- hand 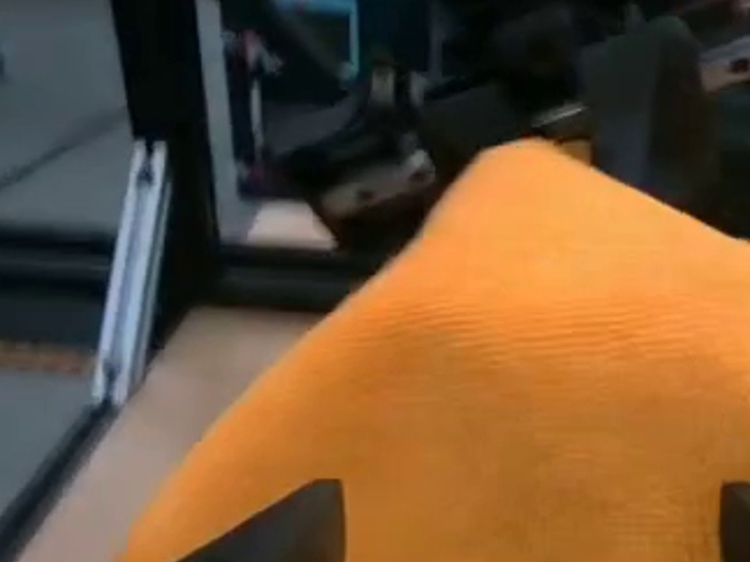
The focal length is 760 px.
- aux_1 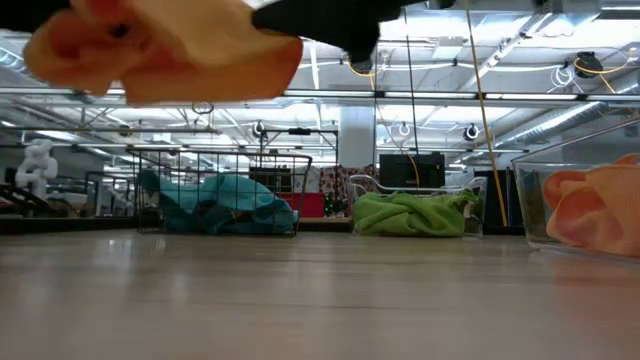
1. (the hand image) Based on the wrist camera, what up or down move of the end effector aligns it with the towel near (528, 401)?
up 1.1 centimeters
